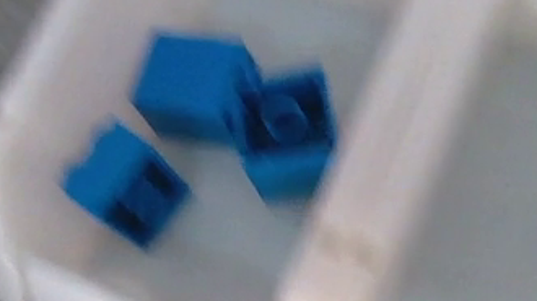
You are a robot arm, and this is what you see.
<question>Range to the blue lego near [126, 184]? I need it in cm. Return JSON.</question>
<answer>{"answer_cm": 22.2}</answer>
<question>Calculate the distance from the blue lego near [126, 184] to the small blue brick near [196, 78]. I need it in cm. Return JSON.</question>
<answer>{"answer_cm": 5.0}</answer>
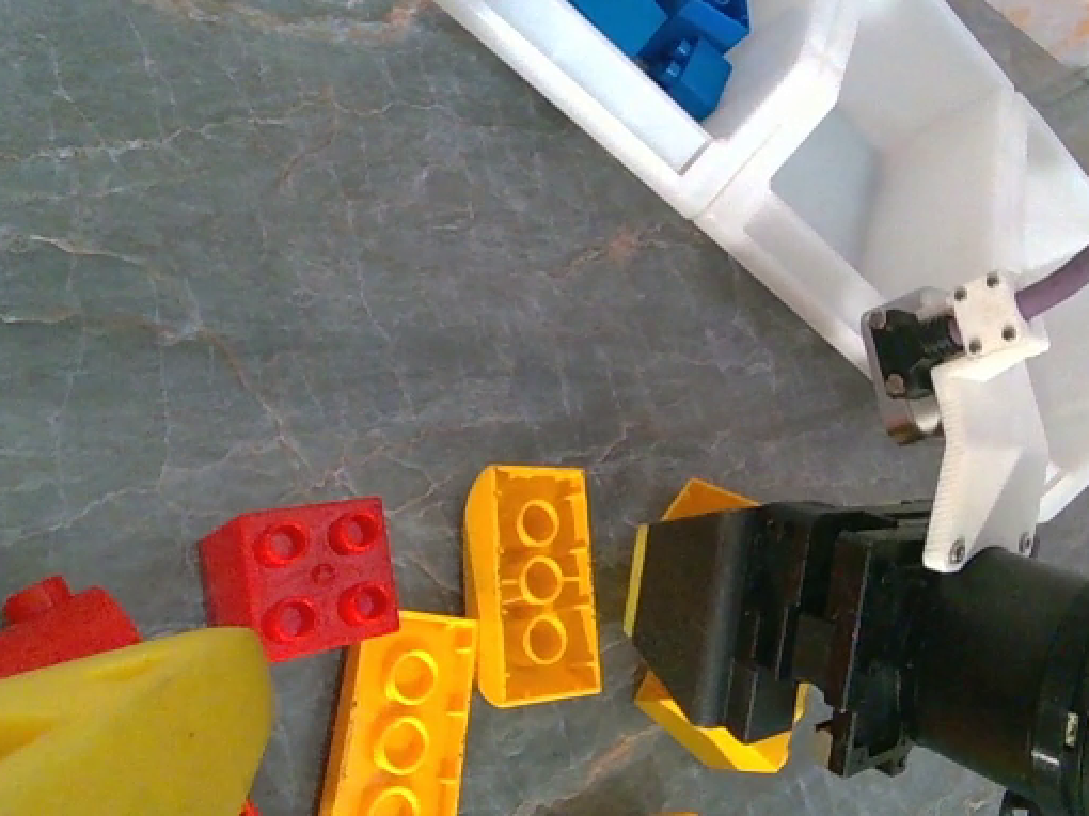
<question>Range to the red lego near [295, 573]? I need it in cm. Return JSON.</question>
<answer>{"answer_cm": 17.9}</answer>
